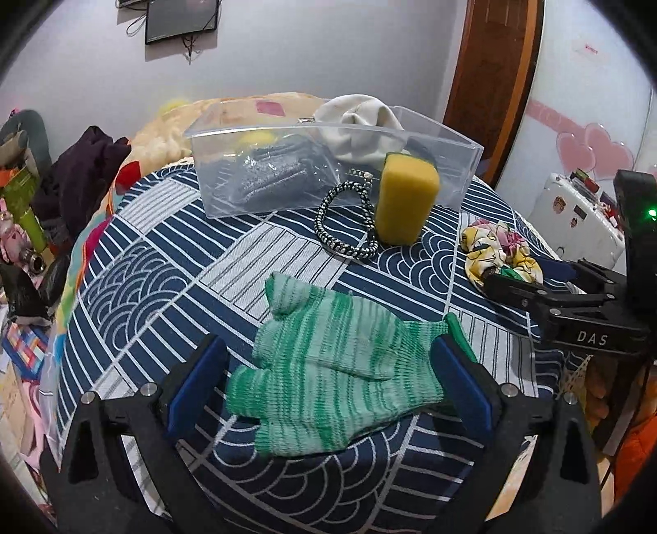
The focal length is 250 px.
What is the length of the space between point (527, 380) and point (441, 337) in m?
0.09

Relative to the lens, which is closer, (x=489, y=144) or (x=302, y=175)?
(x=302, y=175)

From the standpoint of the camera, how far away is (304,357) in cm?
9.2

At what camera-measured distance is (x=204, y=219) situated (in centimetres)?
18.0

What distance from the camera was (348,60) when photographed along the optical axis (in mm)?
1258

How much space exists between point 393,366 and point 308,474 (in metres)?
0.06

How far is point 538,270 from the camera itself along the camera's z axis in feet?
0.53

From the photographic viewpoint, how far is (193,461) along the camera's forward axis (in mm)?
71

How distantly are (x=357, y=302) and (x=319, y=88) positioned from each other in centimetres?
169.8

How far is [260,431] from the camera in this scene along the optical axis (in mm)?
79

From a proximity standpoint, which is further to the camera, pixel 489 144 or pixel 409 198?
pixel 489 144

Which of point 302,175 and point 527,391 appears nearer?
point 527,391

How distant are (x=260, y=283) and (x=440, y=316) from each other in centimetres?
11.2

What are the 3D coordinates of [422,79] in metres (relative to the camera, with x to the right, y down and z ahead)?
(0.760, -1.526, 1.547)

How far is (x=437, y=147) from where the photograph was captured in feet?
0.60

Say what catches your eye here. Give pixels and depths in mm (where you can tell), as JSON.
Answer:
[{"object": "blanket", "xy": [246, 107], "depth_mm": 247}, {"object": "white appliance", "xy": [575, 214]}, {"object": "clear plastic box", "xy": [320, 164]}, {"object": "yellow sponge", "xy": [405, 201], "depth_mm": 150}]

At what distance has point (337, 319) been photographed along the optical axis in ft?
0.34

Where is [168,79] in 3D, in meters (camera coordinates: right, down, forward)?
(-0.872, -1.011, 0.870)
